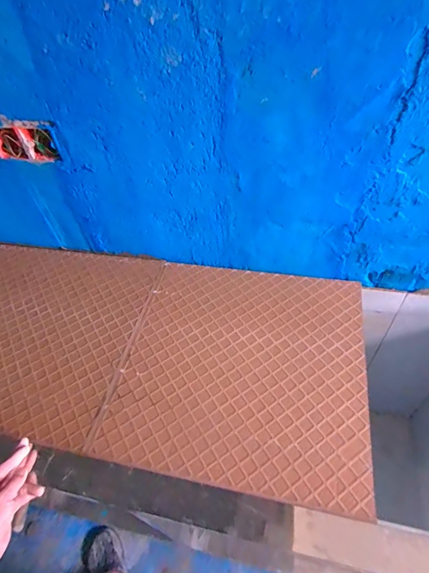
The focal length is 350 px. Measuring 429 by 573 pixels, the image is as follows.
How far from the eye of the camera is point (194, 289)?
873mm

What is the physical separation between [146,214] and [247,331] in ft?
1.217

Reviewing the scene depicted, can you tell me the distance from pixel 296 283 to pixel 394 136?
0.380 meters

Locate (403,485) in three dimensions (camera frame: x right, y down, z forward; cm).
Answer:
(57.9, 61.0, 106.7)

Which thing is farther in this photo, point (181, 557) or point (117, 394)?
point (181, 557)

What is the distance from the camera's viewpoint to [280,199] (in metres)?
0.730

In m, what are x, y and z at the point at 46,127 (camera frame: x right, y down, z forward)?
(-0.351, -0.331, 0.727)

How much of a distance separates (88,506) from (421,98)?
160.1cm

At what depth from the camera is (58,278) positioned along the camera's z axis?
0.938 metres

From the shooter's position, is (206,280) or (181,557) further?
(181,557)

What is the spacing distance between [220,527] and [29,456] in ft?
1.195

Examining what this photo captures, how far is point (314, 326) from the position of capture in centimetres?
77.3

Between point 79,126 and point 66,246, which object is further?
point 66,246

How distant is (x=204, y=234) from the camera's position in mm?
850

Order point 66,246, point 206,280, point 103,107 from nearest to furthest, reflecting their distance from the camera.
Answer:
point 103,107 → point 206,280 → point 66,246

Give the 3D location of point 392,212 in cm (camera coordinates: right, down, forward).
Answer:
(35.5, -14.7, 69.3)

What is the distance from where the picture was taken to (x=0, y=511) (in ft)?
1.708

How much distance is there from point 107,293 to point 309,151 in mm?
578

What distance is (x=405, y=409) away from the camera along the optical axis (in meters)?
1.124

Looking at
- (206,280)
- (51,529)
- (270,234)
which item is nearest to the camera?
(270,234)

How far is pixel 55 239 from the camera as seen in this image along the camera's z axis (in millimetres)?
977

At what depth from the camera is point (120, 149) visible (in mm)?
722

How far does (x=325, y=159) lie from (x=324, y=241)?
19.5 centimetres
